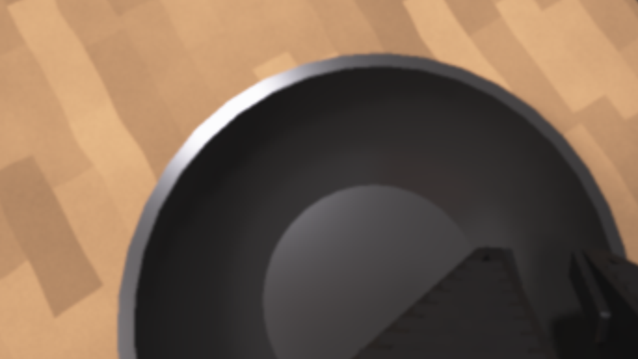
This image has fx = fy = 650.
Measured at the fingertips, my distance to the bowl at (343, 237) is 6.1cm.
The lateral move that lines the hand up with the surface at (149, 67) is 9.1cm left.
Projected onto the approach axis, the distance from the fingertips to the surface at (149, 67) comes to 6.7cm.
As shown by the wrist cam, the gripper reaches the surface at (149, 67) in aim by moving up.
